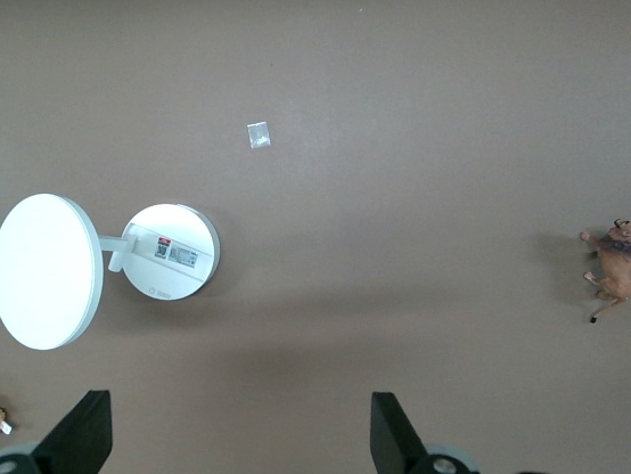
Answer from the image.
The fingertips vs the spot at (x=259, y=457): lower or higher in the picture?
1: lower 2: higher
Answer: 2
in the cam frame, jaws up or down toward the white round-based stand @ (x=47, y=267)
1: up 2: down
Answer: 1
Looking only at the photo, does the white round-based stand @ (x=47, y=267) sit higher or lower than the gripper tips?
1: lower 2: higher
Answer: 2
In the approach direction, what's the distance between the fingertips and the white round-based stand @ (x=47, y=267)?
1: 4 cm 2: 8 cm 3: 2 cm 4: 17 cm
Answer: 4
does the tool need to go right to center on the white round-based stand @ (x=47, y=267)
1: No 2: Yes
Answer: 1
